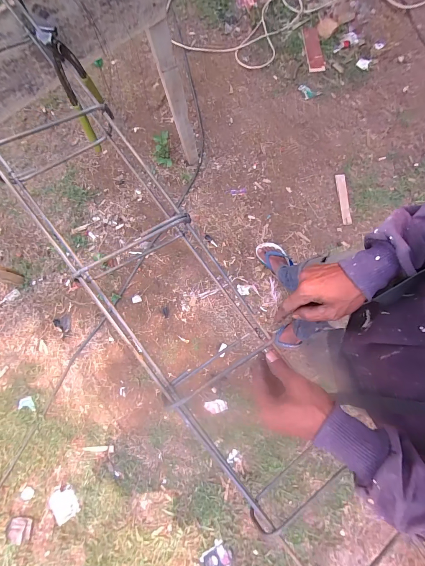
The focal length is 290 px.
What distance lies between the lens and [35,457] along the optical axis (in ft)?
3.937

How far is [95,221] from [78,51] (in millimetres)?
772

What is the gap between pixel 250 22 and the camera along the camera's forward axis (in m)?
1.489

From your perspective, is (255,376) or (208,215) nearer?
(255,376)

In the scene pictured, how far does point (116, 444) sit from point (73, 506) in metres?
0.275

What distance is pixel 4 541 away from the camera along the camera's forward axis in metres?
1.161

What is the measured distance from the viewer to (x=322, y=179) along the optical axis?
135.1 cm

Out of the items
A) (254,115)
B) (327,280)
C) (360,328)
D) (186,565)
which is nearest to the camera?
(327,280)

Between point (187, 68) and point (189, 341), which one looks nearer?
point (189, 341)

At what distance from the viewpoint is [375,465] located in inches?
12.12

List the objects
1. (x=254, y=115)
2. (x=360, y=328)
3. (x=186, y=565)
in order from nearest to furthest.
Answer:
(x=360, y=328) → (x=186, y=565) → (x=254, y=115)

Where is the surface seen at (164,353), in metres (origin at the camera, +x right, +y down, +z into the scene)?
(-0.200, 0.292, 1.206)

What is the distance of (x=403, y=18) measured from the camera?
5.011 ft

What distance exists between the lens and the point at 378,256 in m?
0.365

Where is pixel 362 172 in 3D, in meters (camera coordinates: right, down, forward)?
(0.707, -0.524, 1.365)

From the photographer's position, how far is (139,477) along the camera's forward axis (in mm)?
1198

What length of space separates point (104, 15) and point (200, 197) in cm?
77.3

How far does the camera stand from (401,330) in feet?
1.236

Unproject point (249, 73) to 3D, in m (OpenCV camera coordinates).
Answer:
(0.190, -1.067, 1.429)

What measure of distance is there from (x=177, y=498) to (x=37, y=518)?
1.839 feet

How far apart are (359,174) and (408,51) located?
78.0cm

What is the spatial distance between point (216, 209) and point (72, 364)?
928 mm

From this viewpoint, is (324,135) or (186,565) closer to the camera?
(186,565)
